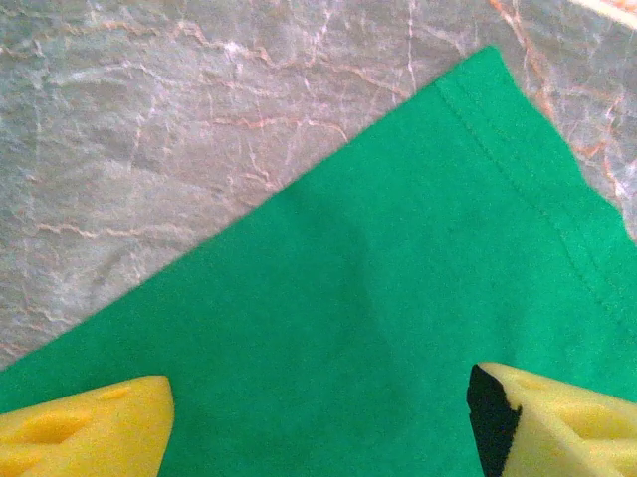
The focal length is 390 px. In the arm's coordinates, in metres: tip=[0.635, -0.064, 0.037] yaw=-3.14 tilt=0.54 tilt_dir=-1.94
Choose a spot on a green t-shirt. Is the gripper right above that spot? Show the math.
Green t-shirt: at (317, 335)
Where the gripper would land: (307, 367)
Error right in the image ≈ 0.003 m
Error up in the image ≈ 0.009 m
Image right, in the arm's axes = (cos(yaw), sin(yaw)) = (cos(-3.14), sin(-3.14)) = (-1.000, -0.002)
Image up, in the arm's axes = (-sin(yaw), cos(yaw)) = (0.002, -1.000)
Move = error right × image right + error up × image up = 0.003 × (-1.000, -0.002) + 0.009 × (0.002, -1.000) = (-0.003, -0.009) m
New position = tip + move = (0.635, -0.064) + (-0.003, -0.009) = (0.632, -0.073) m
Distance to move = √((-0.003)² + (-0.009)²) = 0.009 m
Lined up (within 0.02 m)? 0.009 < 0.02, so yes
